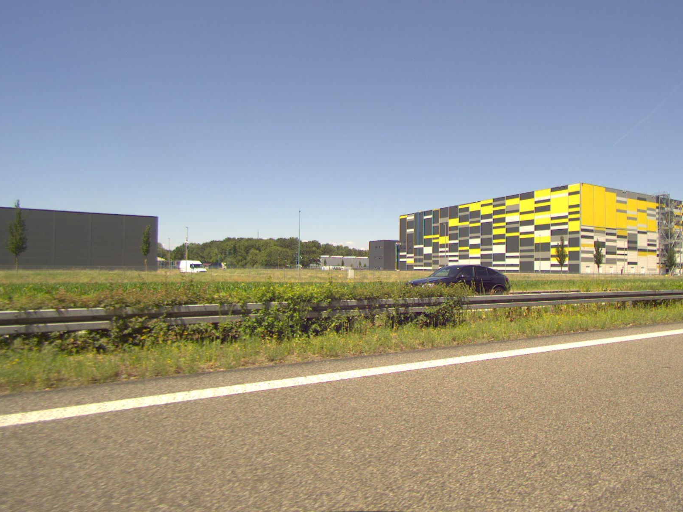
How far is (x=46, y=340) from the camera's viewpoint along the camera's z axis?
6.21m

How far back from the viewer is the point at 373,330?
7464 mm

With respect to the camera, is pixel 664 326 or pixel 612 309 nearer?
pixel 664 326

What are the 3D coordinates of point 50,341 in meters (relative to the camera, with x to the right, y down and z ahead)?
(-4.77, 1.36, 7.25)

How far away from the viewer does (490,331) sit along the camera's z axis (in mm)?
8432

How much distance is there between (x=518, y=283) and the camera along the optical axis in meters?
11.4

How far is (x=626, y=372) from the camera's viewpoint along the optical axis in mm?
5456

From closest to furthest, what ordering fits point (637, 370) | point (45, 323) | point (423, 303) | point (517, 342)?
point (637, 370)
point (45, 323)
point (517, 342)
point (423, 303)

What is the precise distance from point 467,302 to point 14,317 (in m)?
8.33

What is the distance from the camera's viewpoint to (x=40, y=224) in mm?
67037

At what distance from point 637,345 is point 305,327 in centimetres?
614

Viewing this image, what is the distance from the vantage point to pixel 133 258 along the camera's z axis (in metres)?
72.4

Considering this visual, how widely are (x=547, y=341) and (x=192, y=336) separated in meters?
6.29

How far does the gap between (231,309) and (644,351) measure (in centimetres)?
702

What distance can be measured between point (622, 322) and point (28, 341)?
40.0ft

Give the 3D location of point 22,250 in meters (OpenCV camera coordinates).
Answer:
(-47.16, -0.72, 65.93)

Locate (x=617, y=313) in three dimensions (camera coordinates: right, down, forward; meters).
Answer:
(7.59, 1.52, 11.05)

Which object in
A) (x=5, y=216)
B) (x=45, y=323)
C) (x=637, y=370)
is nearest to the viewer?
(x=637, y=370)

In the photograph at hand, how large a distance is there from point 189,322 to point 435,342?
419 centimetres

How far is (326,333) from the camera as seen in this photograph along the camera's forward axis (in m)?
7.05

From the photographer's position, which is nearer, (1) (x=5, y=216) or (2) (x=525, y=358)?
(2) (x=525, y=358)

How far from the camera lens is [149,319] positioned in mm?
6679

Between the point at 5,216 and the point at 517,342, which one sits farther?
the point at 5,216
